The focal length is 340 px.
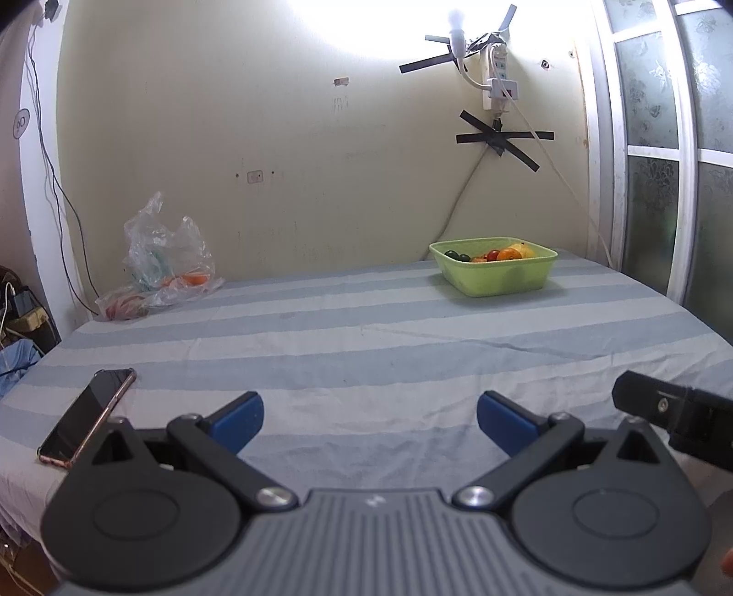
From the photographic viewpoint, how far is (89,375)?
0.341m

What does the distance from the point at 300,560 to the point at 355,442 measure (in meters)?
0.209

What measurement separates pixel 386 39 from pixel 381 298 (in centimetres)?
52.3

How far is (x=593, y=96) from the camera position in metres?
0.524

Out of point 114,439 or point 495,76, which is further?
point 495,76

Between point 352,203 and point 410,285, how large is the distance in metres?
0.230

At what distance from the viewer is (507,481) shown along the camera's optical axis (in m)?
0.064

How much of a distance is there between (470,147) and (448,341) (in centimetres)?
46.2

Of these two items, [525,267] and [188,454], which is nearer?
[188,454]

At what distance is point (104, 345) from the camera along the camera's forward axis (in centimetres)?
42.4

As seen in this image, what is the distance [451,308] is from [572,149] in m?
0.541

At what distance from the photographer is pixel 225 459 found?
0.071 metres

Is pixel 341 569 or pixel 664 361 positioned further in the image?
pixel 664 361

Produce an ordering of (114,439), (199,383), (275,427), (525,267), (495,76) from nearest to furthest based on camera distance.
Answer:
(114,439) < (275,427) < (199,383) < (525,267) < (495,76)

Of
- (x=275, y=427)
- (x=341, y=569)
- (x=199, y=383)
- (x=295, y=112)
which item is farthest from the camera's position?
(x=295, y=112)

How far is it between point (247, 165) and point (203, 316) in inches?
12.62

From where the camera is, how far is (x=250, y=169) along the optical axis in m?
0.607

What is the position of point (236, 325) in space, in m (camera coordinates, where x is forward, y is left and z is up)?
(0.452, 0.196, -0.013)

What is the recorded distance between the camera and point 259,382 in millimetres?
321

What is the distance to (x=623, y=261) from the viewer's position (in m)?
0.637

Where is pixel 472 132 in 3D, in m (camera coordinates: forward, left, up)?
(0.602, -0.194, 0.371)

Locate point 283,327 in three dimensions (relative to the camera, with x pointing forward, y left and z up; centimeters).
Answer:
(42.9, 11.9, -1.5)

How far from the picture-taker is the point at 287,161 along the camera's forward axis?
607 millimetres
